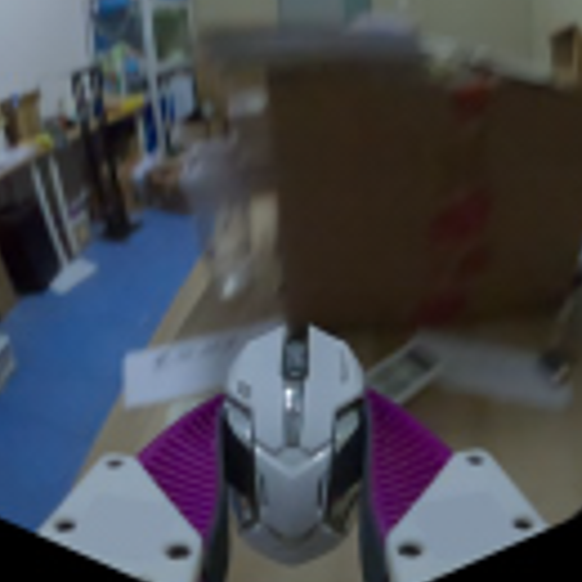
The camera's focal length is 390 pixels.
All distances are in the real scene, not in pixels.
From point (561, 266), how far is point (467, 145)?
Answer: 9.4 inches.
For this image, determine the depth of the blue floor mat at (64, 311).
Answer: 71.1 inches.
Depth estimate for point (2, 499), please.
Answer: 35.4 inches.
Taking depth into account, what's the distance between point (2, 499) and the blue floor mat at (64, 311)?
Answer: 44.2 inches.
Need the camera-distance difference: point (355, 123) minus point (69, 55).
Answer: -80.9 inches.
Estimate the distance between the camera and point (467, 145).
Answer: 13.6 inches.
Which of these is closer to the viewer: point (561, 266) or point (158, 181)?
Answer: Point (561, 266).
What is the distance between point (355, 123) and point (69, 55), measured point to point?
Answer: 129.4 inches.
